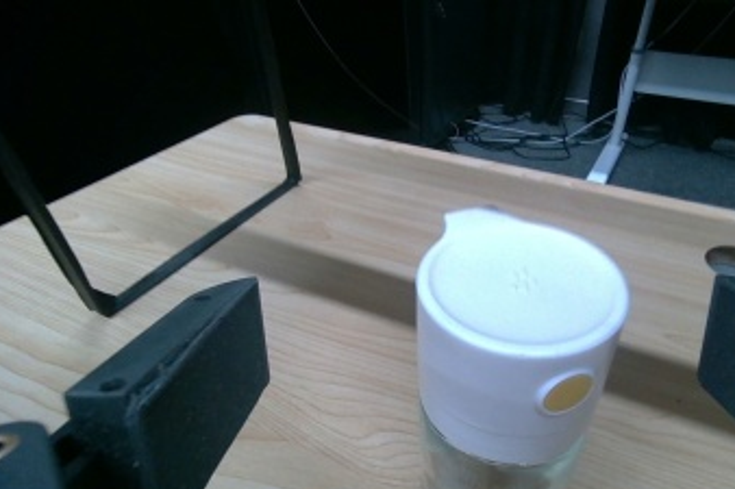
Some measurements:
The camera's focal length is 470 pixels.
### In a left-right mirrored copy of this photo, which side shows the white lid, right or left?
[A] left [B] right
A

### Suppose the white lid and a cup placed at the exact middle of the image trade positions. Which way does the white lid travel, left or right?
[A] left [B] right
A

